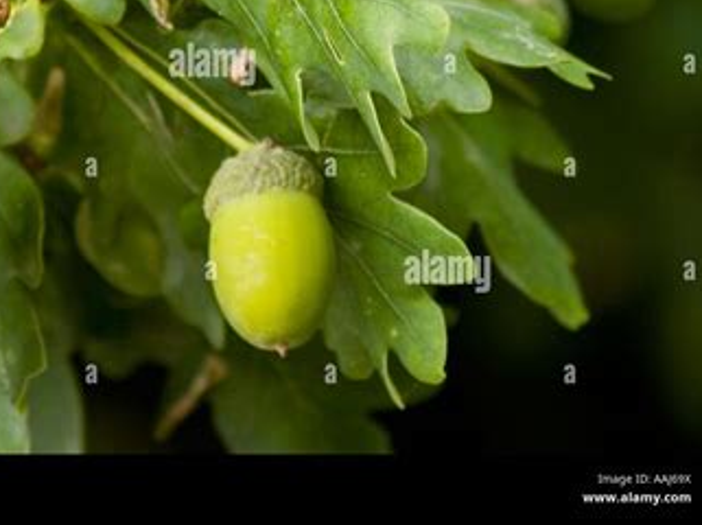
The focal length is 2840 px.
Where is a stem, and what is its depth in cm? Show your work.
Pixel: (169, 88)
Opposite edges: (84, 20), (246, 149)
Span in pixels = sqrt((246 - 84)^2 + (149 - 20)^2) = 207 px
Actual span: about 3.2 cm
Distance from the camera = focal length * actual span / span in pixels = 2840 * 3.2 / 207 = 43.9 cm
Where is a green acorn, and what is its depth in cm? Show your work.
Pixel: (270, 248)
Opposite edges: (261, 143), (283, 353)
Span in pixels = sqrt((283 - 261)^2 + (353 - 143)^2) = 211 px
Actual span: about 3.1 cm
Distance from the camera = focal length * actual span / span in pixels = 2840 * 3.1 / 211 = 41.7 cm
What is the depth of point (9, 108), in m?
0.465
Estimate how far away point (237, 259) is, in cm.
42.1
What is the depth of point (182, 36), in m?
0.451
